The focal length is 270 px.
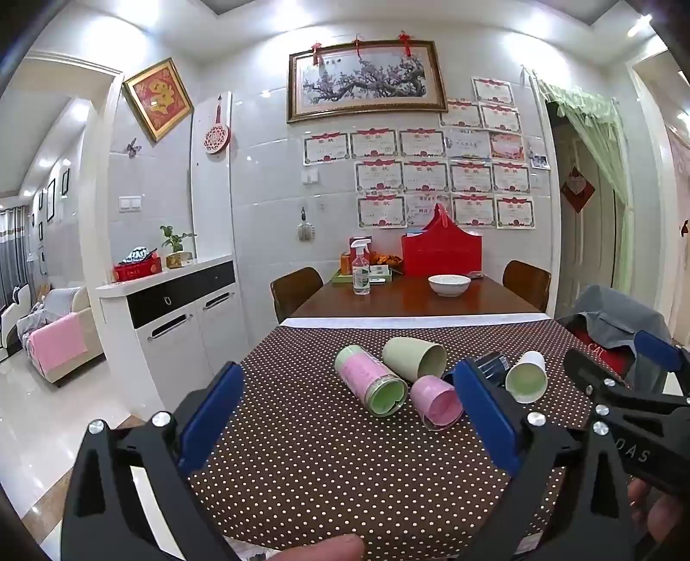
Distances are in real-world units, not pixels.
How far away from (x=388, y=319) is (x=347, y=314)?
0.460 feet

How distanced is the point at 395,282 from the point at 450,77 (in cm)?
134.2

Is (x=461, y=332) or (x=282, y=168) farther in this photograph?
(x=282, y=168)

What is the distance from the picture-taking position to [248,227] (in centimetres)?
163.2

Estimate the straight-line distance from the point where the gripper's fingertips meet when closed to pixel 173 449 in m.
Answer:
0.092

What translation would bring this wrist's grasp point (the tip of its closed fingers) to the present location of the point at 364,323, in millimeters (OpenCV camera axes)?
(52, 65, 623)

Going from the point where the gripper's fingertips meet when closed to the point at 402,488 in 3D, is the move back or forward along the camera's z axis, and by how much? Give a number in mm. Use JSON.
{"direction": "forward", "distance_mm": 105}

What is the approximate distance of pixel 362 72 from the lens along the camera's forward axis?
124.4 cm

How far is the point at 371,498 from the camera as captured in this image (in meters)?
0.227

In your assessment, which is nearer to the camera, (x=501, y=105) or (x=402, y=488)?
(x=402, y=488)

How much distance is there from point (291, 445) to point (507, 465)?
334 millimetres

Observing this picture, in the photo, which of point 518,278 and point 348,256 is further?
point 348,256

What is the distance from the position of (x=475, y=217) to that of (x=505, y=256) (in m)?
0.305

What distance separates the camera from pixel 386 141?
1360mm

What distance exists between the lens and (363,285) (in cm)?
106.4

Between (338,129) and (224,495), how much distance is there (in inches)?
65.95

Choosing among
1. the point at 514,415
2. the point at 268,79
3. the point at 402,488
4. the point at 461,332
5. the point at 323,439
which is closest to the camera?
the point at 514,415

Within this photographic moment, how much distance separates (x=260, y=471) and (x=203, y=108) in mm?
2178

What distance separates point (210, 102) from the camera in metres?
1.403

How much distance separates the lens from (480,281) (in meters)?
1.133

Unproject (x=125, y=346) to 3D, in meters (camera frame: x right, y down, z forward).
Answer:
(-1.031, 0.270, 0.895)

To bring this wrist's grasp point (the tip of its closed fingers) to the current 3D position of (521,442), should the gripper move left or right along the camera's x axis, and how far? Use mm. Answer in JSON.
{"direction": "right", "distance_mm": 53}

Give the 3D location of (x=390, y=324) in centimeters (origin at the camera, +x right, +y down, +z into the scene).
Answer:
(12.2, 10.1, 73.3)

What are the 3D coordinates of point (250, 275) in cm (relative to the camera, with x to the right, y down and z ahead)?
(-64.7, -8.9, 171.0)

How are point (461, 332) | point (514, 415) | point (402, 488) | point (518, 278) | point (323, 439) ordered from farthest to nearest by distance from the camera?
1. point (518, 278)
2. point (461, 332)
3. point (323, 439)
4. point (402, 488)
5. point (514, 415)

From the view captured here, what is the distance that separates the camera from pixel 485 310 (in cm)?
76.8

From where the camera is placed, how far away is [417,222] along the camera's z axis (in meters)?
1.450
